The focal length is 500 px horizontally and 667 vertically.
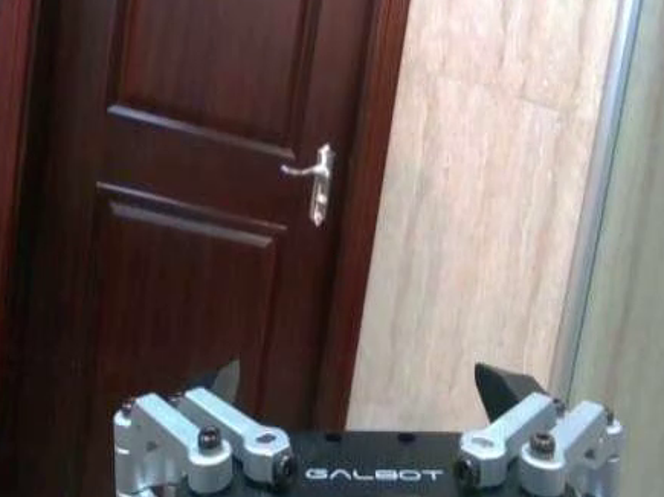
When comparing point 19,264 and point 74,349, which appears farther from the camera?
point 74,349

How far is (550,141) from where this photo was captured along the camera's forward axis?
1.182 metres

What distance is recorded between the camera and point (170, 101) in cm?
115.3

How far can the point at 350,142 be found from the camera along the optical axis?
118.5cm

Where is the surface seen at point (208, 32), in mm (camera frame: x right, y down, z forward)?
(-287, -379, 1147)

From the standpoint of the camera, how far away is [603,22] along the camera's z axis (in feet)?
3.828

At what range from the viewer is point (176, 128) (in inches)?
45.73

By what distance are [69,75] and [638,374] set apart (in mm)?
1331

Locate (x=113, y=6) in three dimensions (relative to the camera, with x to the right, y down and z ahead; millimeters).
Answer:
(-495, -413, 1112)

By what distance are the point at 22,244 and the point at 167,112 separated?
38.1 cm

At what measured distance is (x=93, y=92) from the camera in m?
1.129

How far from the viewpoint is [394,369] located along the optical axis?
3.933ft

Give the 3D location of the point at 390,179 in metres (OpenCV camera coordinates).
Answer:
(0.136, -0.121, 1.143)

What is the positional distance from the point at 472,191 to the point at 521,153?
0.453 ft

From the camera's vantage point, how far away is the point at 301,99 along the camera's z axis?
119.0cm

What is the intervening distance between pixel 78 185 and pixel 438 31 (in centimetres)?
87.2

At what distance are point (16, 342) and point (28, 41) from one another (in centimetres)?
49.9

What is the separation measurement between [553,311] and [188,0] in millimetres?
1041

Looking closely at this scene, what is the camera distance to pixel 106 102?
1135mm
